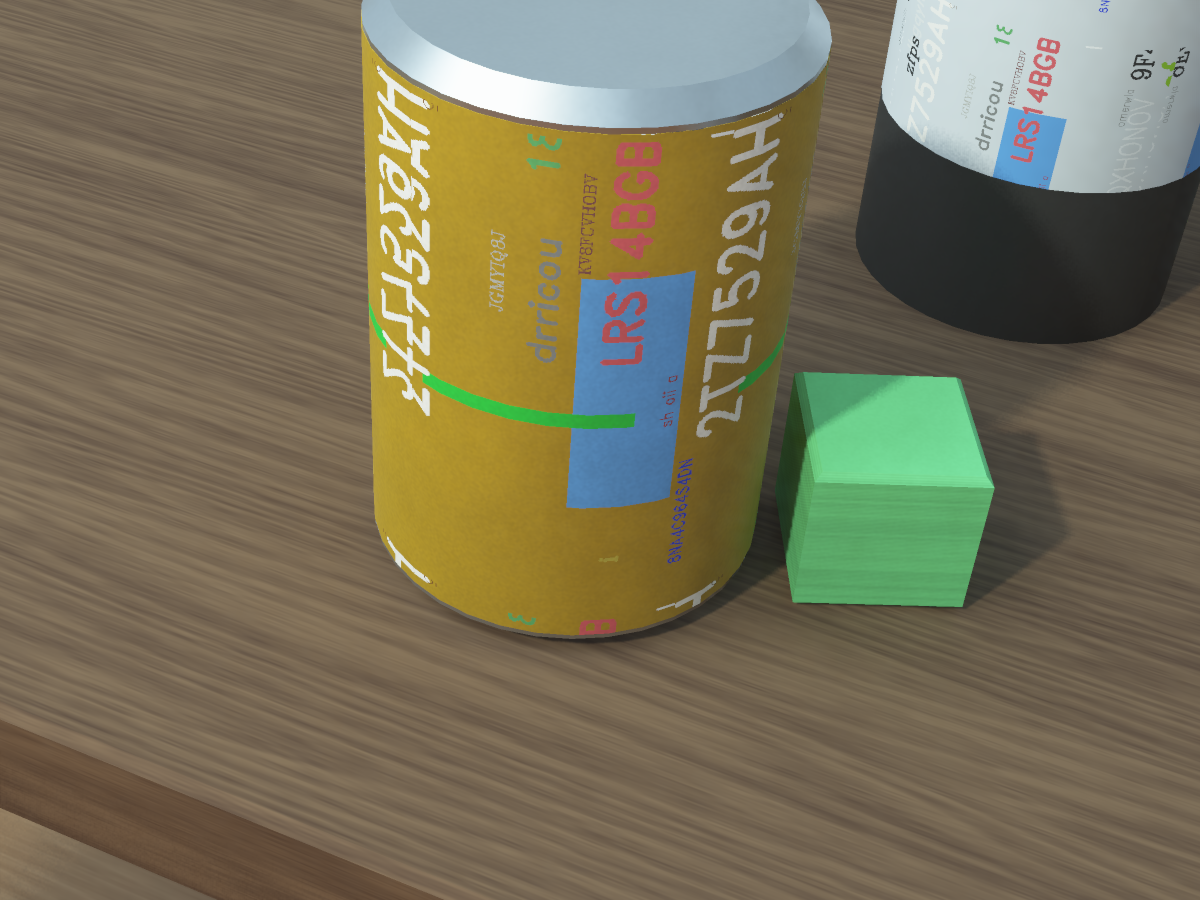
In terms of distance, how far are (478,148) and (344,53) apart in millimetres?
253

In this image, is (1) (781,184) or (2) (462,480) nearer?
(1) (781,184)

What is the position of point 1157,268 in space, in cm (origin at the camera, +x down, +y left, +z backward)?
(-4.2, -12.8, -39.4)

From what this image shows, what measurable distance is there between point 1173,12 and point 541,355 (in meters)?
0.163

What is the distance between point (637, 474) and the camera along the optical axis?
284mm

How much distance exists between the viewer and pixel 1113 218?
375mm

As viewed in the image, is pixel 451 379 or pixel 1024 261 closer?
pixel 451 379

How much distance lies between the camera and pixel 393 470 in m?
0.304

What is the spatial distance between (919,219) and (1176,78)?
0.063 metres

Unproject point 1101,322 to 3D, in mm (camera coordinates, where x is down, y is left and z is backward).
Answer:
(-29, -115, -394)

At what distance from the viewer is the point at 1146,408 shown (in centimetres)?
37.8

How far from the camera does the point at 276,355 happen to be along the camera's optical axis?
373 mm

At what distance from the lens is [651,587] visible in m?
0.302

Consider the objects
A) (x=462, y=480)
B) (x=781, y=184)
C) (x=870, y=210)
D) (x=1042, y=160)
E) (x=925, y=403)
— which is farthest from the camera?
(x=870, y=210)

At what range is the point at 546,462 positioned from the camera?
0.281 metres

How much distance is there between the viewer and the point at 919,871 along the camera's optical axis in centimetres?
27.6

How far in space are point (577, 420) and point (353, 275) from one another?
0.140m

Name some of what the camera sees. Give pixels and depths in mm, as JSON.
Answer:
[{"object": "cube", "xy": [881, 490], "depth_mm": 304}]
